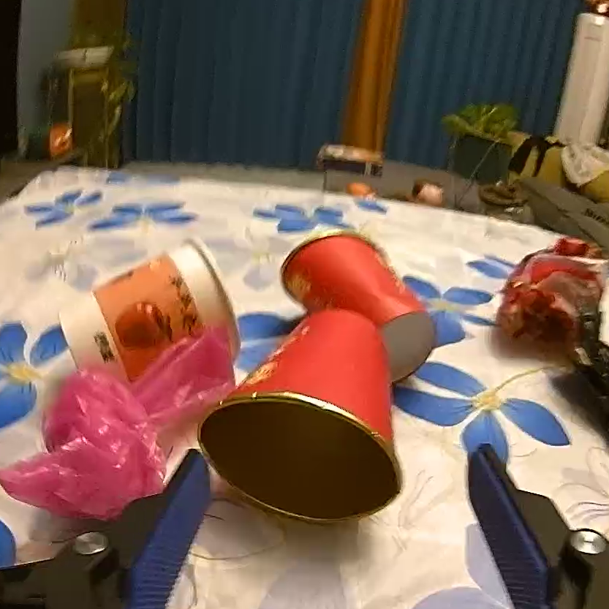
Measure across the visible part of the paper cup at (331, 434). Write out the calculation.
Physical size ≈ 7.2 cm
Edge pixels: (261, 364), (394, 497)
Size in the image = √((394 − 261)² + (497 − 364)²) = 188 px
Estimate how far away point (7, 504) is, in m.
0.148
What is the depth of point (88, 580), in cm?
6.1
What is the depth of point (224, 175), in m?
2.767
